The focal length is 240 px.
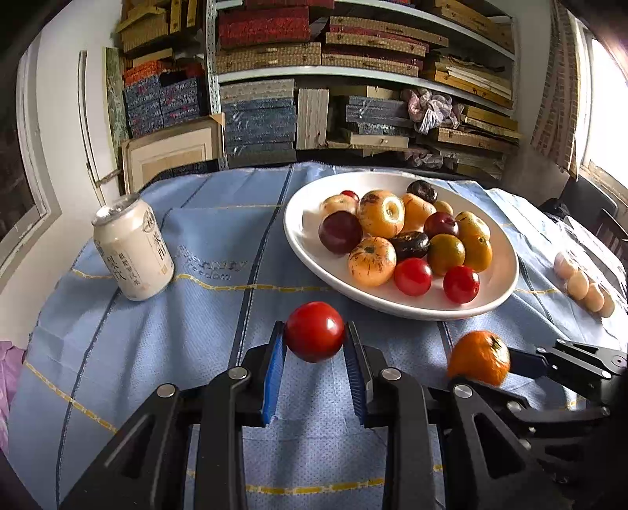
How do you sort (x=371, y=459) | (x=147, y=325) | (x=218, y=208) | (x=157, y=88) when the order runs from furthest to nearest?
1. (x=157, y=88)
2. (x=218, y=208)
3. (x=147, y=325)
4. (x=371, y=459)

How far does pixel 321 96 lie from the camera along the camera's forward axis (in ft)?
3.409

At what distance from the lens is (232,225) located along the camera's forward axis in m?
0.285

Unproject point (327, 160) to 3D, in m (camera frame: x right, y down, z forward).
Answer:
(0.068, -0.600, 1.262)

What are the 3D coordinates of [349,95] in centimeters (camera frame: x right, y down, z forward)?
(18.3, -90.3, 103.0)

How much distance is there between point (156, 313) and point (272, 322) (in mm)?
107

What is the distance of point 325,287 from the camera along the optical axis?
0.676 ft

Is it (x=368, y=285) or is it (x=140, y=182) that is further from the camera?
(x=140, y=182)

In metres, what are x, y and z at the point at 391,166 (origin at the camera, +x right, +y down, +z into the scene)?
(0.446, -0.586, 1.272)

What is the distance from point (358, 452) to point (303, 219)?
212mm

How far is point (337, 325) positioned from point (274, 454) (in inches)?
3.41

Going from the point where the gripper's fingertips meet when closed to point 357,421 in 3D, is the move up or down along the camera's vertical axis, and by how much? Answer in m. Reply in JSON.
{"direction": "down", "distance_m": 0.059}

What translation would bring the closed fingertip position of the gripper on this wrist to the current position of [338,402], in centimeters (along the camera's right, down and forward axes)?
(1.5, 4.9, 0.2)

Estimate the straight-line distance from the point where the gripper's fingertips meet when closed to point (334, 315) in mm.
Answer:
23

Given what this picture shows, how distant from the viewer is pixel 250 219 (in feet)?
0.965

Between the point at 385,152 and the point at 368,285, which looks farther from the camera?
the point at 385,152

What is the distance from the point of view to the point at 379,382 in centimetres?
7.5

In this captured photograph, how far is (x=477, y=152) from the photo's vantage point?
111.7 cm

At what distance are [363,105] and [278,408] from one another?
1.353m

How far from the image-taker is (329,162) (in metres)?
1.272

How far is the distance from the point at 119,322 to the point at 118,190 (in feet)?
4.686

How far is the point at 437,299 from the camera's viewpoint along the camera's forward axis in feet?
0.594

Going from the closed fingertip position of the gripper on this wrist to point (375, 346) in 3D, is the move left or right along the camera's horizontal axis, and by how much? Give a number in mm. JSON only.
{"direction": "right", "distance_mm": 44}

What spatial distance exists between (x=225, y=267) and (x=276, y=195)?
16.4 centimetres

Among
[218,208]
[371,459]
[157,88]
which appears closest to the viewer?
[371,459]

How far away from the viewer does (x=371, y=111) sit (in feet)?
3.532
